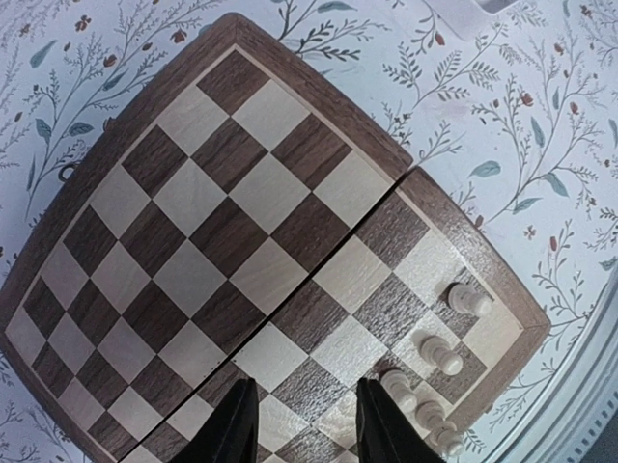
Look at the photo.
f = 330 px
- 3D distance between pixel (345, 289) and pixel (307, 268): 2.2 centimetres
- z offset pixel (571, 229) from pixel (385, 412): 12.2 centimetres
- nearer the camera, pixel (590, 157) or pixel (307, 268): Pixel (307, 268)
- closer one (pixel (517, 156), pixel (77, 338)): Pixel (77, 338)
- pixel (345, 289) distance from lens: 16.3 centimetres
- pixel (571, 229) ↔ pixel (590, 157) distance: 6.7 centimetres
